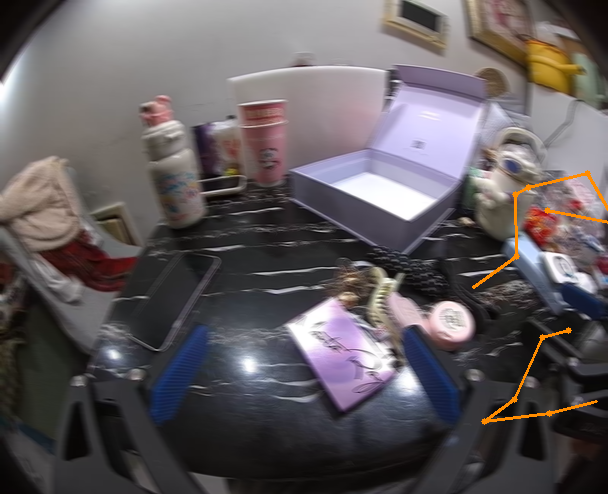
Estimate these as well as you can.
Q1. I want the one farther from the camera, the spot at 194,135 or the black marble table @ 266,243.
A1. spot at 194,135

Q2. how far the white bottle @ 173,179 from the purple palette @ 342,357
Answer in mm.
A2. 332

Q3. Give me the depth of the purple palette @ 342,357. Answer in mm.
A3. 165

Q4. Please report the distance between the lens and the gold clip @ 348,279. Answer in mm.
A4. 224

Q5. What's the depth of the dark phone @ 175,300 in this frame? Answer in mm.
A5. 238

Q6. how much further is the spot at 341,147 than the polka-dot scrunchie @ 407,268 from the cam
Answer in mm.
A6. 235

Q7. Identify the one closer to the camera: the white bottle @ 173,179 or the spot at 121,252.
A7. white bottle @ 173,179

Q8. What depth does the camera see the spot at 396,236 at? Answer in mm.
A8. 269

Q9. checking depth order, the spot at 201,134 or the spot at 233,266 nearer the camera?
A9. spot at 233,266

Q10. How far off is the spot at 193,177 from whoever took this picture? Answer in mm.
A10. 332

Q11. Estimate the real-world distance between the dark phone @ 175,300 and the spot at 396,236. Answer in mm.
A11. 275

